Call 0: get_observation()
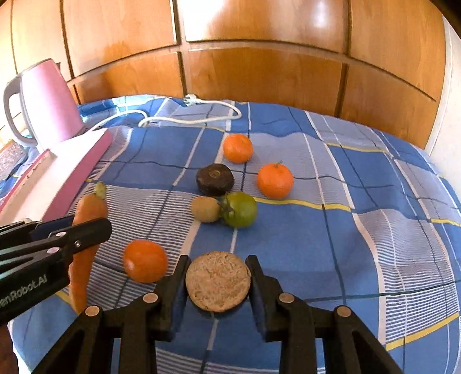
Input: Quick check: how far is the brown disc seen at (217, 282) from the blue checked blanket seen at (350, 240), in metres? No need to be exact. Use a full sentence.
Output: The estimated distance from the blue checked blanket seen at (350, 240) to the brown disc seen at (217, 282) is 0.14m.
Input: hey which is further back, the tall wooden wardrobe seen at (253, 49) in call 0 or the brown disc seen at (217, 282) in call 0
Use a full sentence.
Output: Given the tall wooden wardrobe seen at (253, 49) in call 0 and the brown disc seen at (217, 282) in call 0, the farther one from the lens is the tall wooden wardrobe.
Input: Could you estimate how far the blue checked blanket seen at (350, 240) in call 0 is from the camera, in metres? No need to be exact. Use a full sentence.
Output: The camera's distance to the blue checked blanket seen at (350, 240) in call 0 comes out to 0.16m.
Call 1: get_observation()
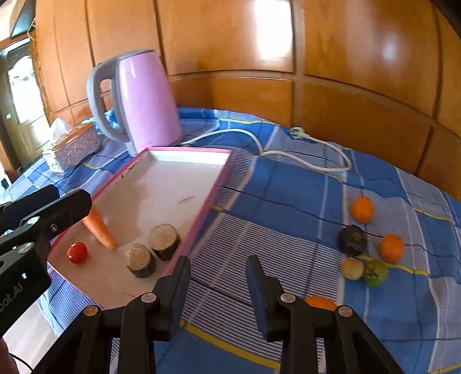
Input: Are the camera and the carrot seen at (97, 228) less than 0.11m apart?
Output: no
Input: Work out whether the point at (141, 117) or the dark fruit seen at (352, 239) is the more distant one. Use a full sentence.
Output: When the point at (141, 117) and the dark fruit seen at (352, 239) are compared by camera distance, the farther is the point at (141, 117).
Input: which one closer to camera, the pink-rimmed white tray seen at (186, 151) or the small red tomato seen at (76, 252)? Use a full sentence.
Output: Looking at the pink-rimmed white tray seen at (186, 151) and the small red tomato seen at (76, 252), the camera sits closer to the small red tomato.
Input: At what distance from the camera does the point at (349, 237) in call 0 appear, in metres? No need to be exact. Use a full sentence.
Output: The camera's distance to the point at (349, 237) in call 0 comes out to 0.16m.
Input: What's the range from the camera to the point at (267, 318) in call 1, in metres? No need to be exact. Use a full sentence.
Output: In camera coordinates, the point at (267, 318) in call 1 has a depth of 0.06m.
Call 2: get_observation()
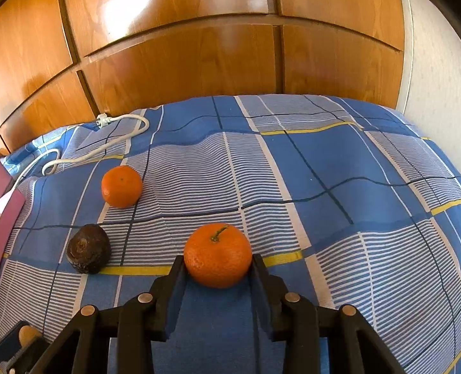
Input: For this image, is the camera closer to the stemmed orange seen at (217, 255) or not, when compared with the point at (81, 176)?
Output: yes
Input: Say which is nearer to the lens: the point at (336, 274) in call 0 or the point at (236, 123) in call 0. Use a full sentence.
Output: Between the point at (336, 274) in call 0 and the point at (236, 123) in call 0, the lens is nearest to the point at (336, 274) in call 0.
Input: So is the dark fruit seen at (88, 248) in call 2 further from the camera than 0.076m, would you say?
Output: yes
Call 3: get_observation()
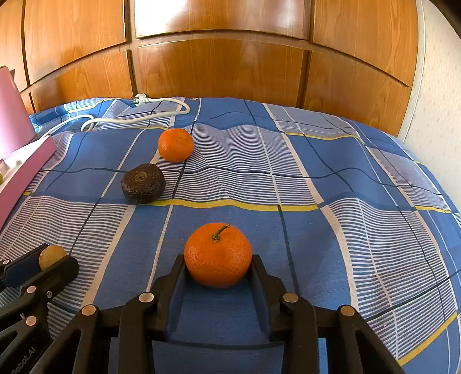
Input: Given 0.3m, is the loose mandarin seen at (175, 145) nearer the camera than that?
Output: yes
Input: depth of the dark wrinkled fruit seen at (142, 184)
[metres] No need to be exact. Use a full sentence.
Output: The range from the camera to the dark wrinkled fruit seen at (142, 184) is 0.15m.
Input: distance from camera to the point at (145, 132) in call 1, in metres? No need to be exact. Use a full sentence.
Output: The depth at the point at (145, 132) in call 1 is 0.37m.
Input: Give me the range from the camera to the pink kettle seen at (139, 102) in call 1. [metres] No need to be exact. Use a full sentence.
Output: Measured from the camera, the pink kettle seen at (139, 102) in call 1 is 0.33m away.
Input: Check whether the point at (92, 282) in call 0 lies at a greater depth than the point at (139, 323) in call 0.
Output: yes
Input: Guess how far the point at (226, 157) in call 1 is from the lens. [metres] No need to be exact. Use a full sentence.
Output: As far as I can tell, the point at (226, 157) in call 1 is 0.33m from the camera.
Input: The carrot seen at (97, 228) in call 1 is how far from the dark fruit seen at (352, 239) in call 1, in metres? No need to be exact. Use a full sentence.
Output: Taking depth into account, the dark fruit seen at (352, 239) in call 1 and the carrot seen at (97, 228) in call 1 are 0.32m apart.
